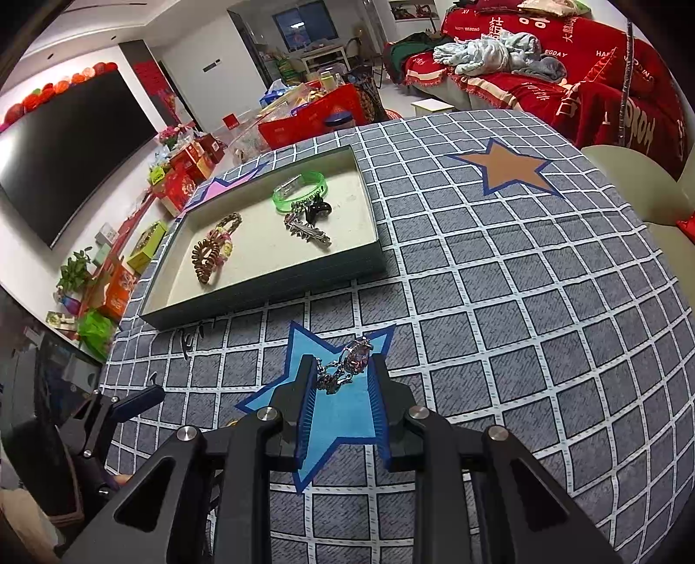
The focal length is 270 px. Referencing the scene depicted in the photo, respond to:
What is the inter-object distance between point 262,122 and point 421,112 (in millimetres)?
1219

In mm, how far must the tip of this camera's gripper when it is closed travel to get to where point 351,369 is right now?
4

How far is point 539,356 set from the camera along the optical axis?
0.14 meters

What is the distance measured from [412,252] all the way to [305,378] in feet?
0.55

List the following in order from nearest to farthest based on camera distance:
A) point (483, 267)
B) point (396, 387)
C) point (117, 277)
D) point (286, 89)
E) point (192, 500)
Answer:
1. point (192, 500)
2. point (396, 387)
3. point (483, 267)
4. point (286, 89)
5. point (117, 277)

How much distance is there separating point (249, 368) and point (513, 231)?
27.0 cm

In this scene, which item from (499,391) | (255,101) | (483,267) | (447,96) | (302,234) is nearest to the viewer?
(499,391)

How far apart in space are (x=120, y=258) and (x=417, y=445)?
2.06m

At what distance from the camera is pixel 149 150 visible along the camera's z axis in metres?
2.03

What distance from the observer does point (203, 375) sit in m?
0.22

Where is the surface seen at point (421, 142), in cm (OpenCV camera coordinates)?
(12.3, -23.5, 34.5)

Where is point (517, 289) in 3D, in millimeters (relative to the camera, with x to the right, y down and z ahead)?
(141, -6, 178)

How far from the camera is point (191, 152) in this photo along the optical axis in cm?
203.4

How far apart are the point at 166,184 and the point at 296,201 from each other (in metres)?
2.21

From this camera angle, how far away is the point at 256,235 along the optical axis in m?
0.32

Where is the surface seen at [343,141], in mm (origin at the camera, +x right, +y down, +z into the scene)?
(6, -281, 425)

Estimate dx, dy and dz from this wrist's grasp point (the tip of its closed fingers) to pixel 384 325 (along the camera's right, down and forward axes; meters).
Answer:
(0.032, -0.015, 0.070)

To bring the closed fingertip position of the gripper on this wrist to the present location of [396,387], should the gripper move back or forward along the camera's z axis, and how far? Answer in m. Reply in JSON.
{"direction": "back", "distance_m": 0.034}

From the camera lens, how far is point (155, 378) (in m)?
0.24

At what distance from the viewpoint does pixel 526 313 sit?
0.17m

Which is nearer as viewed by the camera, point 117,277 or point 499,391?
point 499,391

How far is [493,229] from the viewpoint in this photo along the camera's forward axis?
216mm

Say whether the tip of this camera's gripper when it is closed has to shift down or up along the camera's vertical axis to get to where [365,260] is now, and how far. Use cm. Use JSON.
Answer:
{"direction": "up", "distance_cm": 6.6}

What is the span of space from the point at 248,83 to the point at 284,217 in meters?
4.80

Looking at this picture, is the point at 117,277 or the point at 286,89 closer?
the point at 286,89

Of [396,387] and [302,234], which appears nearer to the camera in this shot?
[396,387]

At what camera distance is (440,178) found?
282mm
